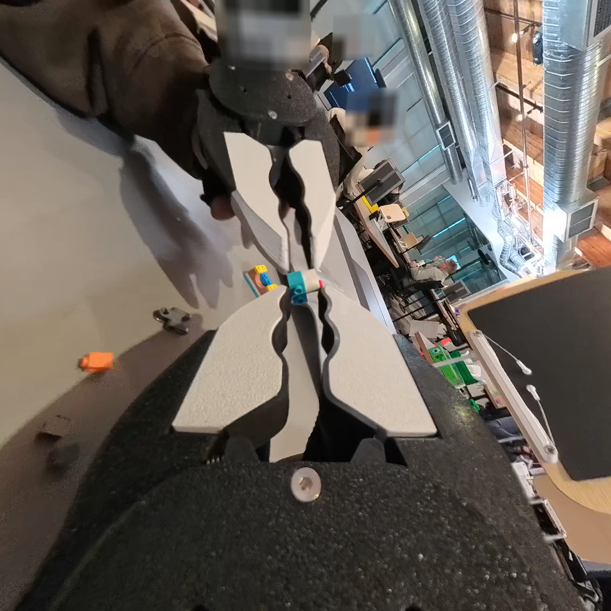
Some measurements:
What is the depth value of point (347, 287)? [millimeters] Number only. 536
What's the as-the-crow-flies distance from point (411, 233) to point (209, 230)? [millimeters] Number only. 5054
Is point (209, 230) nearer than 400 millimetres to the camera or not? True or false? true
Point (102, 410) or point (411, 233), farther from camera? point (411, 233)
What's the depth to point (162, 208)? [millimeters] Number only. 228
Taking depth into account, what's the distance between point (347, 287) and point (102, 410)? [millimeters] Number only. 459
